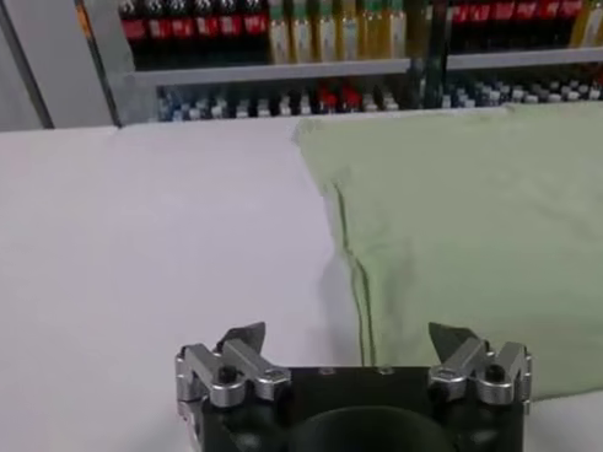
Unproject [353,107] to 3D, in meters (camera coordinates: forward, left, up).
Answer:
(1.357, -0.175, 0.396)

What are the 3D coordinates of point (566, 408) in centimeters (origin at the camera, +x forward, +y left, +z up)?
(24.8, -17.1, -11.7)

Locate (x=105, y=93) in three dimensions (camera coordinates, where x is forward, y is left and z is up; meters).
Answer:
(1.244, 0.586, 0.394)

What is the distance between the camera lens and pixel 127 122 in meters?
1.33

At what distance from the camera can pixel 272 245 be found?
399 millimetres

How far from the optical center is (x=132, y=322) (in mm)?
332

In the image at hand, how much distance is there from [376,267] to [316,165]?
20.6 cm

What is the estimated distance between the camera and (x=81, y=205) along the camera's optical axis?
0.48 metres

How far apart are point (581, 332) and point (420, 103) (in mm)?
1104

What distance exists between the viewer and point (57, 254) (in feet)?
1.33

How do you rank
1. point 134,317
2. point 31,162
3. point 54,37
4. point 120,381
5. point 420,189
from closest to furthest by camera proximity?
point 120,381, point 134,317, point 420,189, point 31,162, point 54,37

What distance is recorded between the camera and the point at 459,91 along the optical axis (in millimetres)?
1452

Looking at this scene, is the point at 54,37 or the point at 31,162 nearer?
the point at 31,162

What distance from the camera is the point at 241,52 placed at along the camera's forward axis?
1283mm

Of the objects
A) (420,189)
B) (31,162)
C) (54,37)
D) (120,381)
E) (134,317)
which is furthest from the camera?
(54,37)

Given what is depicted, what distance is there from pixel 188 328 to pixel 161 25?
1175mm

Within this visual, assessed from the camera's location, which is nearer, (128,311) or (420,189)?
(128,311)

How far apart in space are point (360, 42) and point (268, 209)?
3.333 feet

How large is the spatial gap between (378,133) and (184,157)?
0.28 metres

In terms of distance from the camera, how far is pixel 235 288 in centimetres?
35.4

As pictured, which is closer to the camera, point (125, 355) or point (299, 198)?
point (125, 355)

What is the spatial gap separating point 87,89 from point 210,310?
195.7 centimetres

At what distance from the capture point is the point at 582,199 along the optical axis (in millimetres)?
421
